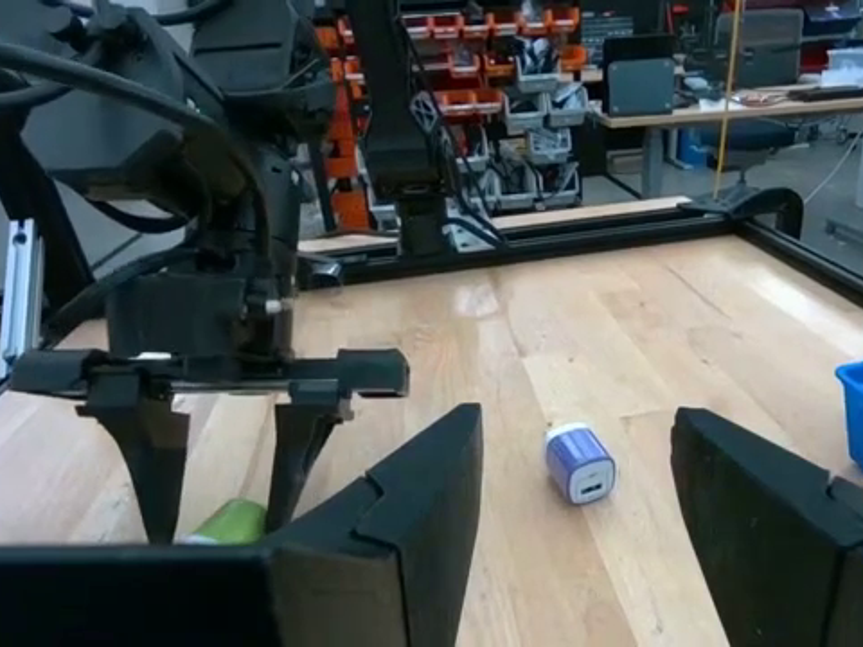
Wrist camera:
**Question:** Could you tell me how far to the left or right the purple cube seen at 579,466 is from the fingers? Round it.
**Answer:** 2 cm to the right

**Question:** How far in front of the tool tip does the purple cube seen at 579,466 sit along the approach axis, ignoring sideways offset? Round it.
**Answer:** 17 cm

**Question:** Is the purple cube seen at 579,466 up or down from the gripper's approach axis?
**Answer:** down

